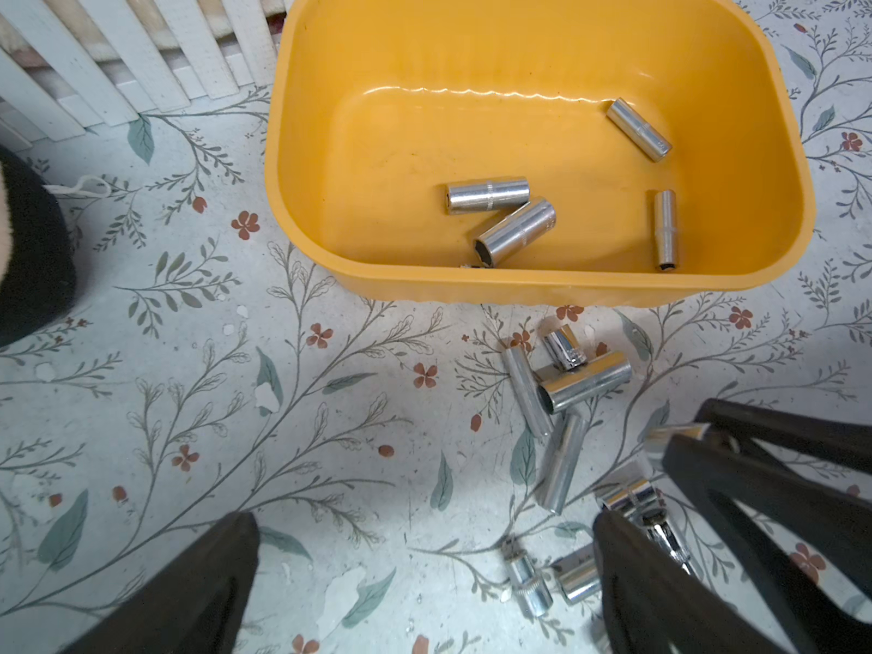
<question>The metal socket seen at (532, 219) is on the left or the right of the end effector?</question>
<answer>right</answer>
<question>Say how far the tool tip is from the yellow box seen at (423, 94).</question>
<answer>9.4 inches</answer>
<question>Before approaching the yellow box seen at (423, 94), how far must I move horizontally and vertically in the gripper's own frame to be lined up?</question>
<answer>0.3 inches left, 4.1 inches up</answer>
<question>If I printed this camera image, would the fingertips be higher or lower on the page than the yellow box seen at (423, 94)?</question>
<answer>lower</answer>
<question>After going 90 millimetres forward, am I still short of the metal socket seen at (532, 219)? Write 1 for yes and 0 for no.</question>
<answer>1</answer>
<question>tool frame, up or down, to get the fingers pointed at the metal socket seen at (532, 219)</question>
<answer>up</answer>
